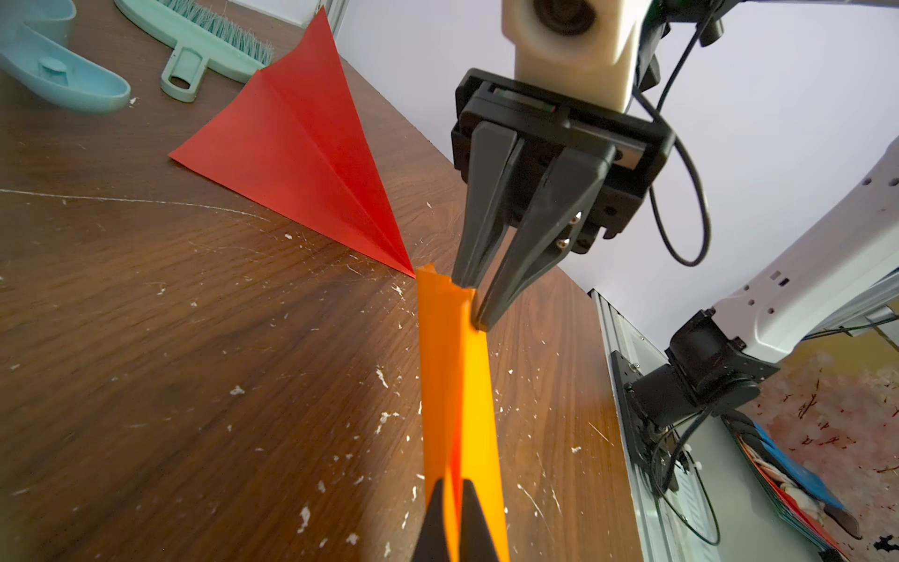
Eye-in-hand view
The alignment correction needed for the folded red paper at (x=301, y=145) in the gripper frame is 14.4cm to the left and 7.9cm up.
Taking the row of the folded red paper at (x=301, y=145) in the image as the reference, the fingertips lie below it.
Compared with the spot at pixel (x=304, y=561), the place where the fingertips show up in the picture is higher.
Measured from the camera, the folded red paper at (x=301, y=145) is 30.4cm away.
